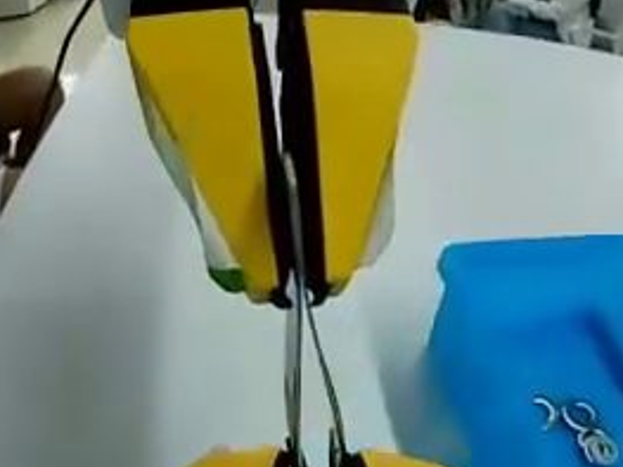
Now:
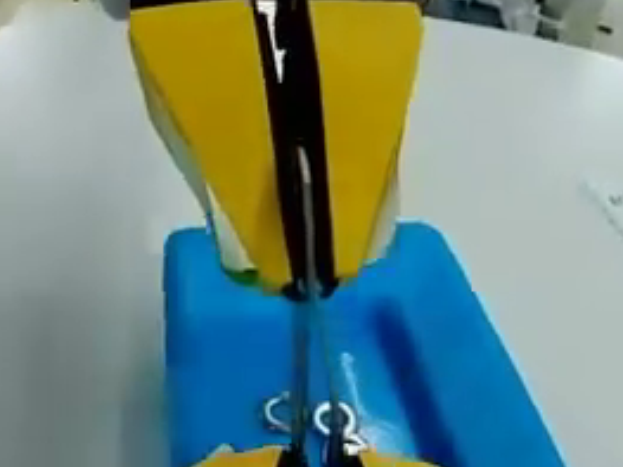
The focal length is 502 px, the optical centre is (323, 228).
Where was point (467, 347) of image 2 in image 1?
out of view
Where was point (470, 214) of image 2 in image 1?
out of view
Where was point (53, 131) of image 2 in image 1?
hidden
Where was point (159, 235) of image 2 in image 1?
hidden
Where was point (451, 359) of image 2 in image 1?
out of view
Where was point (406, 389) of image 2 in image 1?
out of view
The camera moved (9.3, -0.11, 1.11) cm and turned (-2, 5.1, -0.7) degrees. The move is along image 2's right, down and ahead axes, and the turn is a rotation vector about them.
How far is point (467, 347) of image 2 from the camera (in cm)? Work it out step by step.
Same point in image 1: out of view, so can't triangulate
Estimated depth ≈ 19.4 cm
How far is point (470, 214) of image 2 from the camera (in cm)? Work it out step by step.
Same point in image 1: out of view, so can't triangulate
Estimated depth ≈ 33.4 cm
